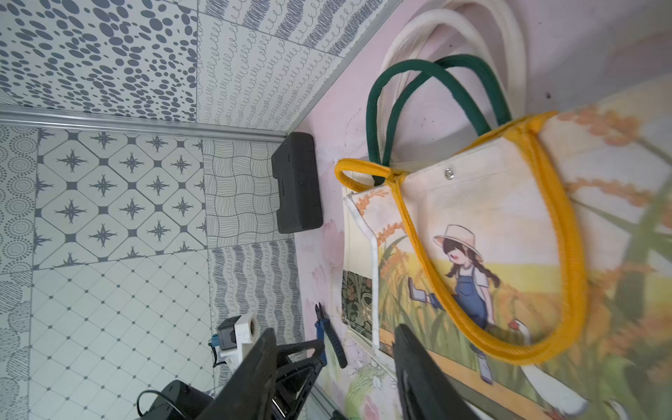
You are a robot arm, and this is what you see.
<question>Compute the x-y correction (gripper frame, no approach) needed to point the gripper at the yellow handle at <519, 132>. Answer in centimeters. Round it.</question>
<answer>right by 13, up by 6</answer>
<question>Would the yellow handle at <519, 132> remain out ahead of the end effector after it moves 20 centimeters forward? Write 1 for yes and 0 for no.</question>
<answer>0</answer>
